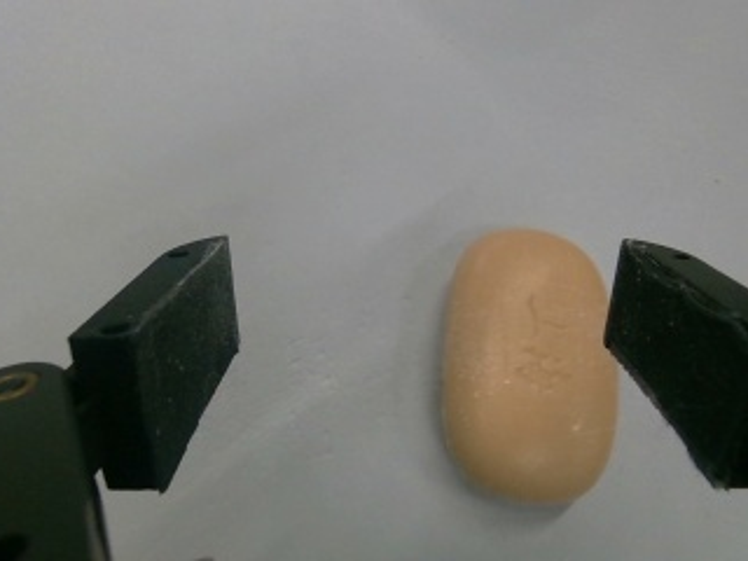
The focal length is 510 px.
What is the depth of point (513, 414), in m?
0.15
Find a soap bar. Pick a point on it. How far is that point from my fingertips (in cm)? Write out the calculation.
Where the fingertips would meet: pixel (413, 258), depth ≈ 10.8 cm
Soap bar: pixel (529, 363), depth ≈ 15.9 cm
Forward = object depth − fingertip depth = 15.9 − 10.8 = 5.1 cm
Right of the fingertips ≈ 3.9 cm
Down from the fingertips ≈ 3.0 cm
Straight-line distance = √(forward² + right² + down²) = √(5.1² + 3.9² + 3.0²) = 7.1 cm
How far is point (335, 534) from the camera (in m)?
0.16
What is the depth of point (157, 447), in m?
0.07
